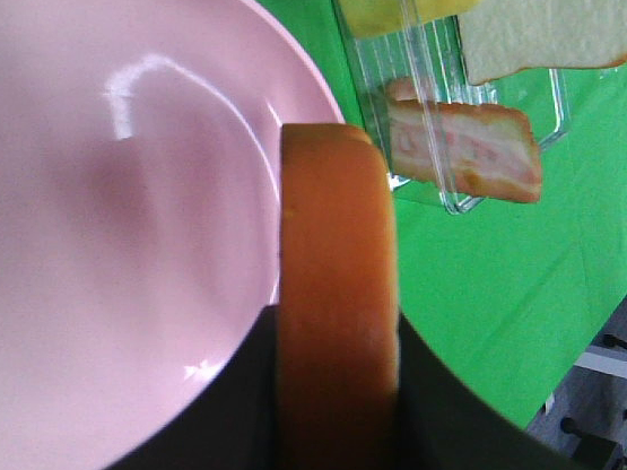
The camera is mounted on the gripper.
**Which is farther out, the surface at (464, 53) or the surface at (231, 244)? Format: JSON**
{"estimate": "surface at (464, 53)"}

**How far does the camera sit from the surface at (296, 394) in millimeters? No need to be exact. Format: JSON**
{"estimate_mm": 81}

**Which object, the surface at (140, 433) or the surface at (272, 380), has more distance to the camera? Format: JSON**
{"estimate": "surface at (140, 433)"}

